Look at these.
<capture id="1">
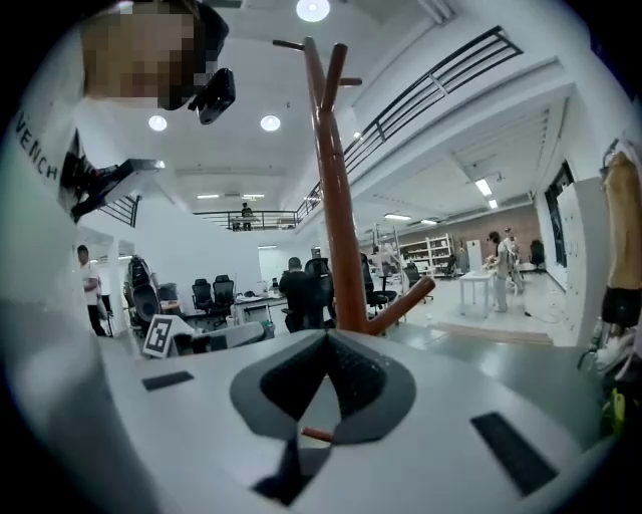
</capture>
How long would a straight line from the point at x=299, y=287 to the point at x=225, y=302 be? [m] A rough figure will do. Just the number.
2.7

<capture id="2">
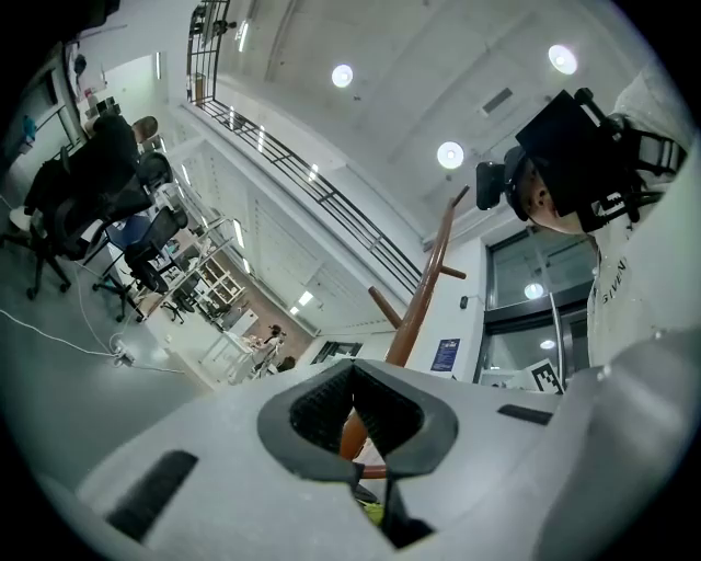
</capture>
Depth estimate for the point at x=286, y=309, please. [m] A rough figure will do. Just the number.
6.7

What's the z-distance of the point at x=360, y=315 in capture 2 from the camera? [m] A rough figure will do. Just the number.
3.9

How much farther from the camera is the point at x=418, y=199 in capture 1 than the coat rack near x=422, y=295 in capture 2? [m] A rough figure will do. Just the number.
3.5

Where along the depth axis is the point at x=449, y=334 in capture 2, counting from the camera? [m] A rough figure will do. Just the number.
2.0

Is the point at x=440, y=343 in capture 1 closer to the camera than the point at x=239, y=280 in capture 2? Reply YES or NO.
YES

